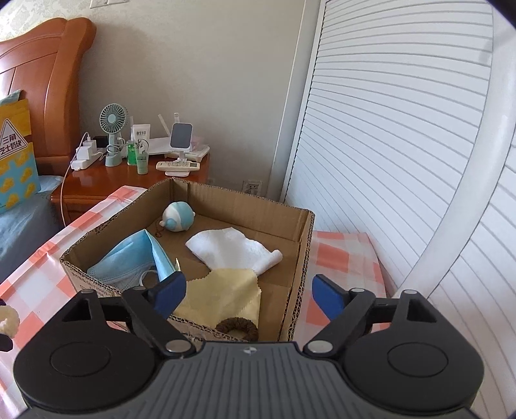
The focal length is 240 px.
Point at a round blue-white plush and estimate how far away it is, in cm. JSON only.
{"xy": [178, 217], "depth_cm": 33.7}
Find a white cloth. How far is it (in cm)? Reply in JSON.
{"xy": [235, 248], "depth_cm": 33.5}
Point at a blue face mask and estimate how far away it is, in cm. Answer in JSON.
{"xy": [129, 261], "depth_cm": 25.2}
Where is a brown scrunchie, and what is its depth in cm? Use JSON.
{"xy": [238, 327], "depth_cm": 23.1}
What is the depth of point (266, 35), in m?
0.681
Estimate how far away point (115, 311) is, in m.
0.084
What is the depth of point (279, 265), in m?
0.332
